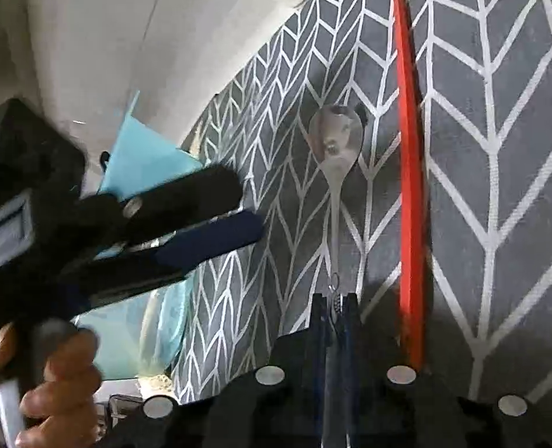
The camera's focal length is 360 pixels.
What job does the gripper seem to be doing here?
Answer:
Picking up or placing a spoon
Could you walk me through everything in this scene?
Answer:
A metal spoon and a long red stick, probably a chopstick, lie side by side on a dark grey surface patterned with pale chevron lines. Black gripper parts reach in from the left and the bottom, with some fingertips visible at the left edge. Behind the gripper on the left is a light blue container, with a pale area beyond the patterned surface.
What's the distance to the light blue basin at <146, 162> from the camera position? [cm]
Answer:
32.0
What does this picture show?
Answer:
A close-up view of a black gripper at a metal spoon lying next to a red stick on a dark chevron-patterned surface, with a light blue container off to the left.
